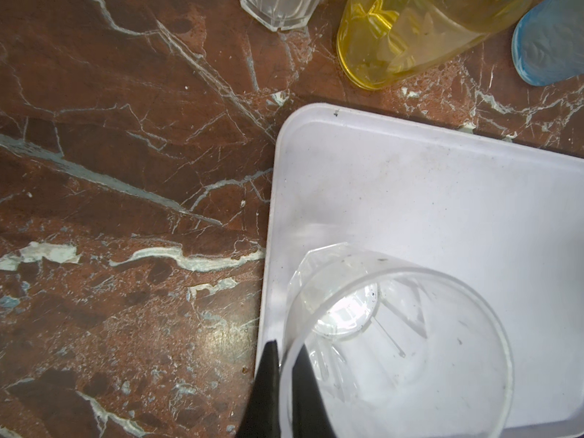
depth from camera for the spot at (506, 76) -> About 23.1 cm
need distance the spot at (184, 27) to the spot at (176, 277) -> About 16.3 cm
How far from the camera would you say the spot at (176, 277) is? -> About 17.8 cm
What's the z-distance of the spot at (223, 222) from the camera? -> About 18.3 cm
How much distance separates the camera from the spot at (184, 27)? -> About 16.9 cm
